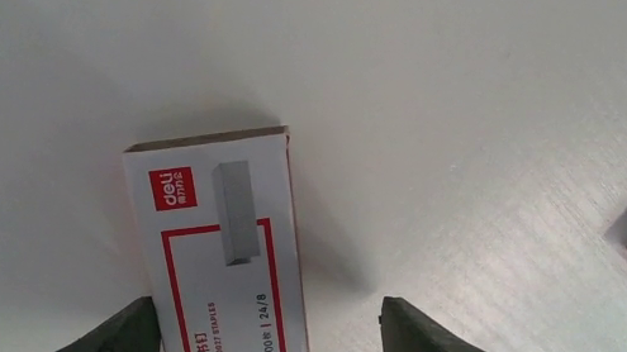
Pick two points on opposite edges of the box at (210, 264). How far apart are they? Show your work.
Actual size ≈ 3.7 cm
Edge pixels: (148, 272), (297, 253)
Apparent size = √((297 - 148)² + (272 - 253)²) = 150 px
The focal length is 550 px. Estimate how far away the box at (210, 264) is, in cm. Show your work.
Distance from the camera = focal length · actual size / apparent size = 550 · 3.7 / 150 = 13.6 cm
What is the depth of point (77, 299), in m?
0.149
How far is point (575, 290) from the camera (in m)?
0.166
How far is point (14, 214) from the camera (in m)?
0.139
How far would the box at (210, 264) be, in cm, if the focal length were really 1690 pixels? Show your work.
Distance from the camera = focal length · actual size / apparent size = 1690 · 3.7 / 150 = 41.7 cm
